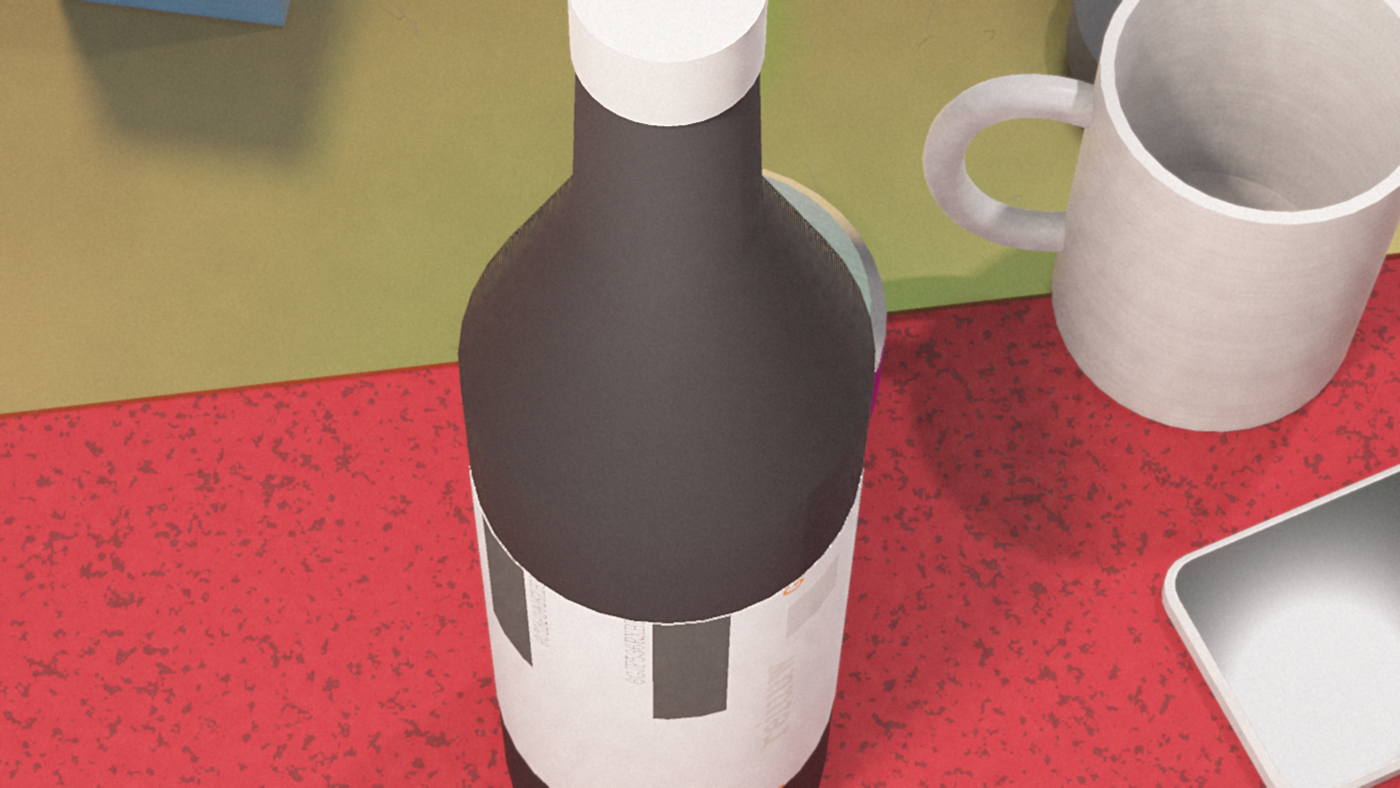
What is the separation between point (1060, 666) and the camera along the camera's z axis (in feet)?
2.411

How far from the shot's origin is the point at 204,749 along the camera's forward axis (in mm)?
723

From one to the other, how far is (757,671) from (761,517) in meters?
0.070

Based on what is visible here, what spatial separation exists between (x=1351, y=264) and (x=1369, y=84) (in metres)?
0.052

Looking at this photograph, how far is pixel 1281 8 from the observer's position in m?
0.728

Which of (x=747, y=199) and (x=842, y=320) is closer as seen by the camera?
(x=747, y=199)

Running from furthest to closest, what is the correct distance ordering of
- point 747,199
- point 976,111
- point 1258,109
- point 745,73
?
point 1258,109 > point 976,111 > point 747,199 > point 745,73

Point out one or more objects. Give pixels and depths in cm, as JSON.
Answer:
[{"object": "mug", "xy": [1180, 257], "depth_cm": 69.8}]

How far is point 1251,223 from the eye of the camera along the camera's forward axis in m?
0.677

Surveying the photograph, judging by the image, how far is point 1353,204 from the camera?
0.678 metres

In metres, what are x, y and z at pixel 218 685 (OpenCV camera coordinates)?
(-0.114, 0.069, 0.730)

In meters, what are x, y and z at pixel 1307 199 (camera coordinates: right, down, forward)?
(0.154, -0.049, 0.782)

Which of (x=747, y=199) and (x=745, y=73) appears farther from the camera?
(x=747, y=199)

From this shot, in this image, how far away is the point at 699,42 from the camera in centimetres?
45.5

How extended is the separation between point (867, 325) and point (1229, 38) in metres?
0.216

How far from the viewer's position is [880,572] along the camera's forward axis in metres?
0.746

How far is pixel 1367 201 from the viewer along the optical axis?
0.678 meters

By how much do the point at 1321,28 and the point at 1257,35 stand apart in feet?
0.056
